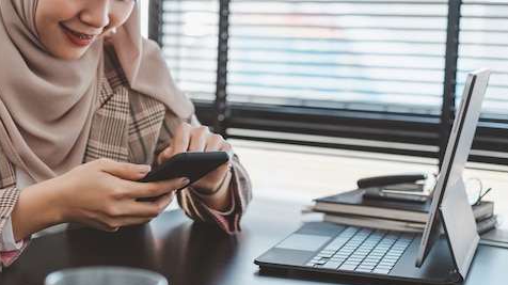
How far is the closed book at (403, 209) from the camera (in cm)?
167.7
